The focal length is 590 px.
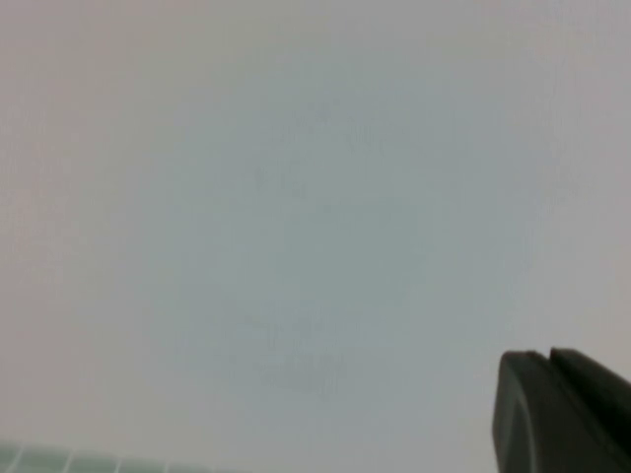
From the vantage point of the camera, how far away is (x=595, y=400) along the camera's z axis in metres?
0.09
